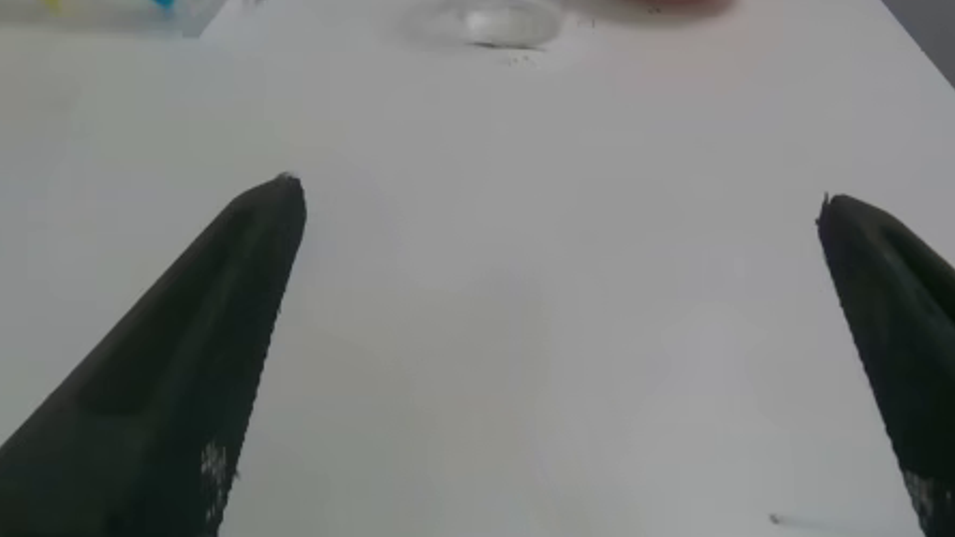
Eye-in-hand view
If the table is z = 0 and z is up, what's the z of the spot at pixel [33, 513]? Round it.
15cm
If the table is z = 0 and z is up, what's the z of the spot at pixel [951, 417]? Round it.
15cm
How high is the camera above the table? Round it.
22cm
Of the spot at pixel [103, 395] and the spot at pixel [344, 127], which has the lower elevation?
the spot at pixel [344, 127]
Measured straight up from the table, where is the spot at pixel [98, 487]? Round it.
15cm
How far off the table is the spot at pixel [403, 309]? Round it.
0cm
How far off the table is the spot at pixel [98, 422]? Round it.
15cm
